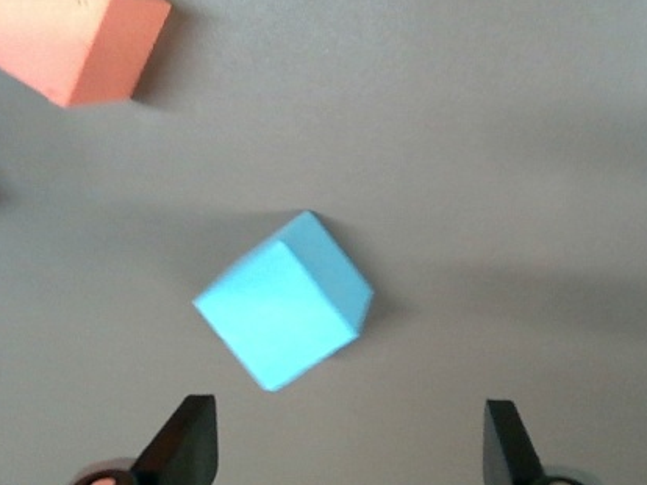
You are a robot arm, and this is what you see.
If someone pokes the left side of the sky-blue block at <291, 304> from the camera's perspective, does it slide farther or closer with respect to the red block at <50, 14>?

Farther

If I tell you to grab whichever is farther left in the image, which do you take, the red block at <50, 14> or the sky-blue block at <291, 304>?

The red block

